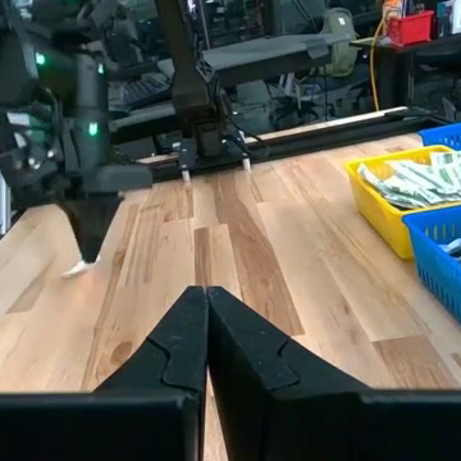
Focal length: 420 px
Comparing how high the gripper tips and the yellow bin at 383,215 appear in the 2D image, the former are lower.
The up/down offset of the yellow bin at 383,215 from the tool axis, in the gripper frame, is 7 cm down.
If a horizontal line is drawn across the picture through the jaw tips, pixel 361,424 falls below it.
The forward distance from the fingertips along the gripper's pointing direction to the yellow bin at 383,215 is 28 cm.
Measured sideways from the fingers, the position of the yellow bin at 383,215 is 19 cm right.
